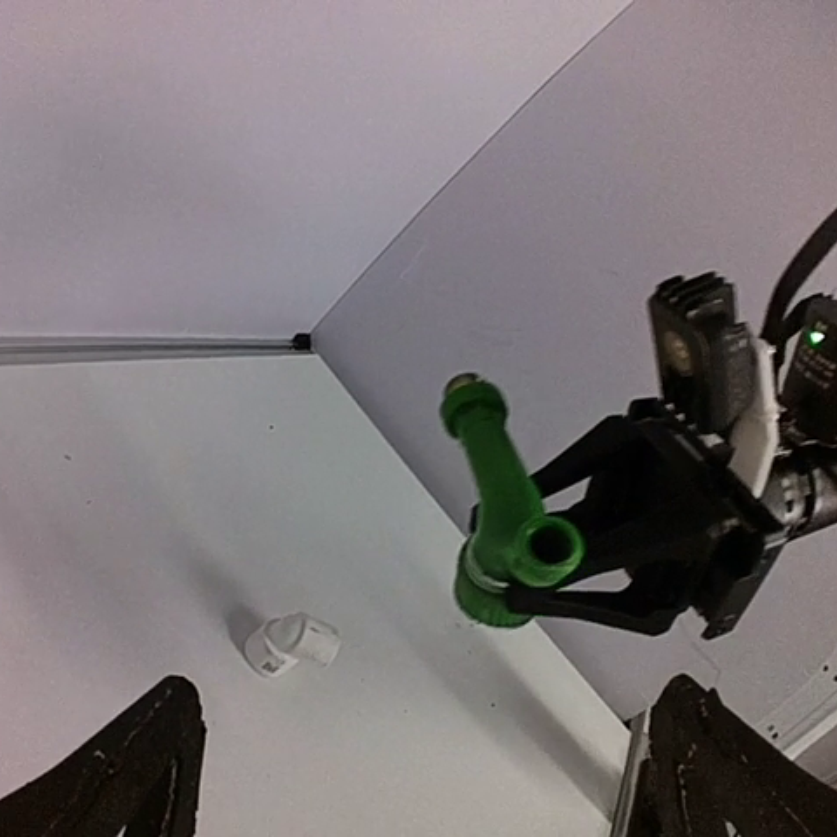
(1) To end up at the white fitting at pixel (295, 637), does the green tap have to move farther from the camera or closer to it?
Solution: farther
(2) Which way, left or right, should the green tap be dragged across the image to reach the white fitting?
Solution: left
